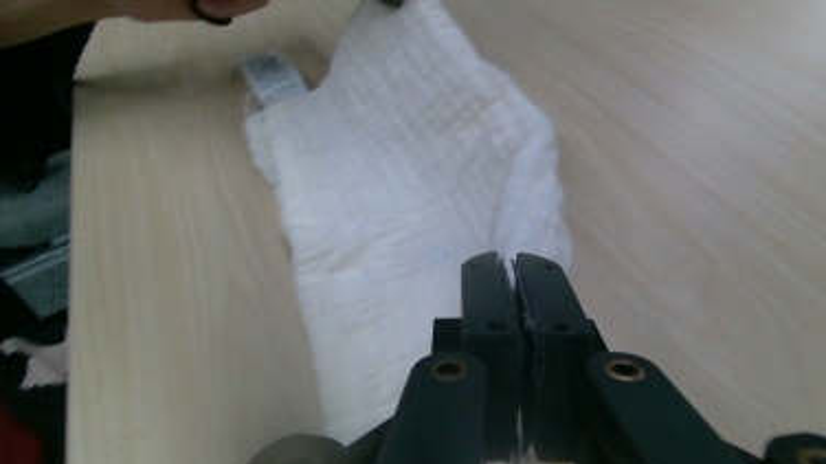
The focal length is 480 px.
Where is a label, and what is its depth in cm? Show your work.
Pixel: (271, 75)
Endpoints: (248, 87), (292, 68)
Size in pixels = sqrt((292 - 248)**2 + (87 - 68)**2) = 48 px
Physical size ~ 3.2 cm
Depth = focal length * physical size / size in pixels = 480 * 3.2 / 48 = 32.0 cm
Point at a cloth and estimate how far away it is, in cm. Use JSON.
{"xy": [407, 199], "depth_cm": 23.9}
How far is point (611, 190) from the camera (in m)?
0.232
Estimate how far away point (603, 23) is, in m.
0.334
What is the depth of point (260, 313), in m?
0.209
